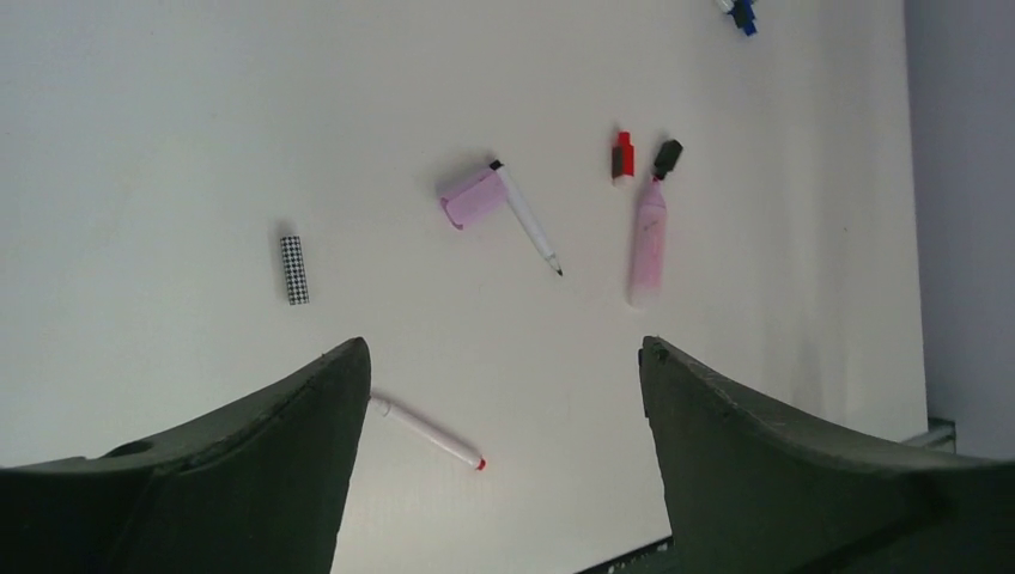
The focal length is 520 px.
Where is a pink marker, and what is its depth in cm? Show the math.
Pixel: (650, 224)
Edge pixels: (640, 307), (665, 144)
Span in pixels = sqrt((665 - 640)**2 + (307 - 144)**2) = 165 px
True span ~ 12.9 cm
Depth = focal length * true span / span in pixels = 520 * 12.9 / 165 = 40.7 cm
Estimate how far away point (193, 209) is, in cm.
24.5
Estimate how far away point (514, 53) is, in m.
0.341
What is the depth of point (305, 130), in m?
0.273
